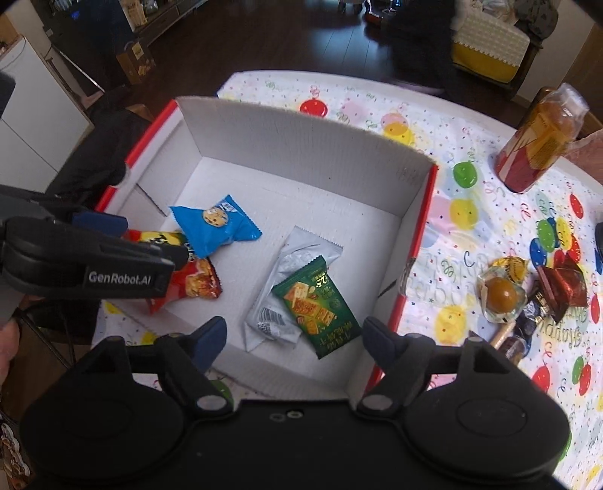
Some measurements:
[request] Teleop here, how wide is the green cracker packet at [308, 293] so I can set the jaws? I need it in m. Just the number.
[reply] 0.048
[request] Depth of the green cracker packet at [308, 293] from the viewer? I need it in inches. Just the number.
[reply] 9.9
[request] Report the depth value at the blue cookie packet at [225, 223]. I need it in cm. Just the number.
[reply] 27.4
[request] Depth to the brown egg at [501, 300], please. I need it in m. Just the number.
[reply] 0.248
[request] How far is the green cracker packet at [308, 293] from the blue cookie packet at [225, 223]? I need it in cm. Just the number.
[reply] 10.8
